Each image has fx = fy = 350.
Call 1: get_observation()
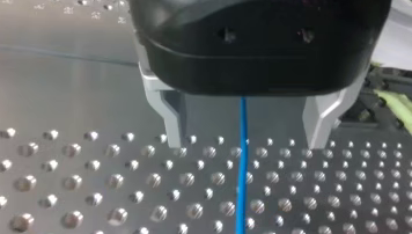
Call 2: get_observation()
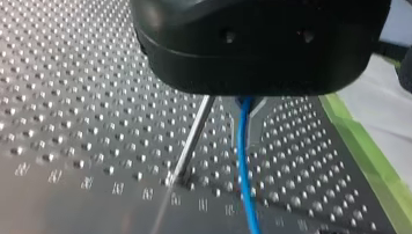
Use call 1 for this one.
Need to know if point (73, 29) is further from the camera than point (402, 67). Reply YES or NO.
NO
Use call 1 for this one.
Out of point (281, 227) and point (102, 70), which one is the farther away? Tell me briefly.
Point (102, 70) is the more distant one.
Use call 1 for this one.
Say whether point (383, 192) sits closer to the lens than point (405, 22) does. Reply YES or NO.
YES
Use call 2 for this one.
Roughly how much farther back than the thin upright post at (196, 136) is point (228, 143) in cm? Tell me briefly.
8.0 centimetres, approximately.
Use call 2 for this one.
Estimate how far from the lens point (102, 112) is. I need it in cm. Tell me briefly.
Close to 30.2 centimetres.
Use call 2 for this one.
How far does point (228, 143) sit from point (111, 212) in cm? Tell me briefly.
Just about 13.4 centimetres.
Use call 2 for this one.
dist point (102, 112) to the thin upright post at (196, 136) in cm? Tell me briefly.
My estimate is 10.1 centimetres.
